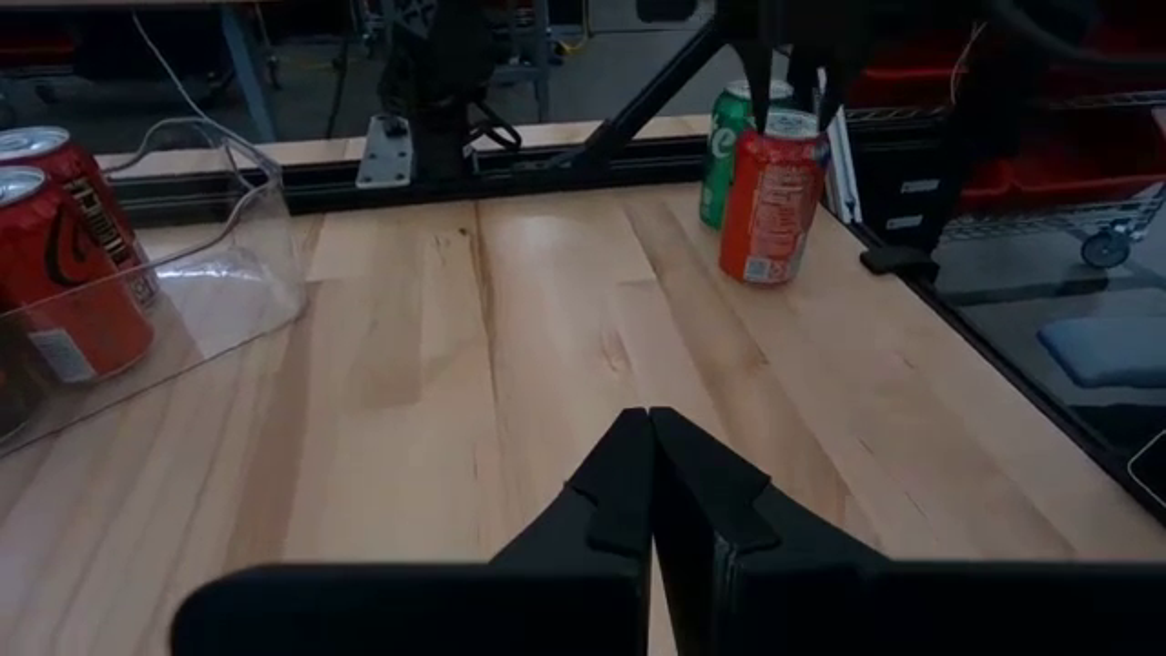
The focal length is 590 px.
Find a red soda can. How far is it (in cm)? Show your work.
Pixel: (784, 155)
Opposite edges: (759, 283), (790, 110)
Size in the image = √((790 − 759)² + (283 − 110)²) = 176 px
Real size ≈ 12.5 cm
Depth = focal length × real size / size in the image = 590 × 12.5 / 176 = 41.9 cm
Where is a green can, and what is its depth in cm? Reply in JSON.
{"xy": [731, 108], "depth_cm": 45.8}
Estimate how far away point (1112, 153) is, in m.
1.846
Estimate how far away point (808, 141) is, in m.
0.384
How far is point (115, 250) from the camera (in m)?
0.397
